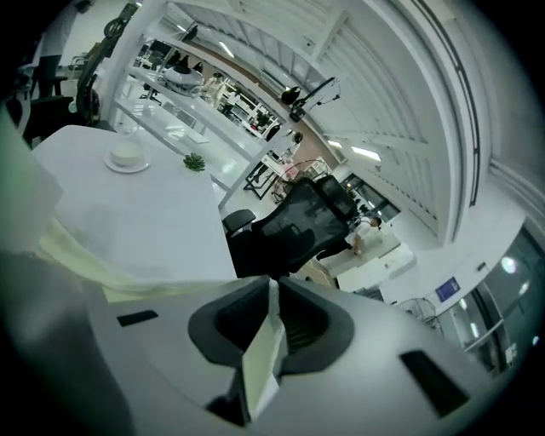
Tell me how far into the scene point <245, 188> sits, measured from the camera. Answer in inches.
It's about 105.5in away.

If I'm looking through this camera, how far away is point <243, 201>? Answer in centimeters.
Estimated at 236.3cm.

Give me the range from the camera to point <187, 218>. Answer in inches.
12.1in from the camera.

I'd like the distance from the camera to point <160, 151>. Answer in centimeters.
Roughly 34.9cm.

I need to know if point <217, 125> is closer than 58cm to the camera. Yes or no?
No

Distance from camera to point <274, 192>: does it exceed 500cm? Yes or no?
No

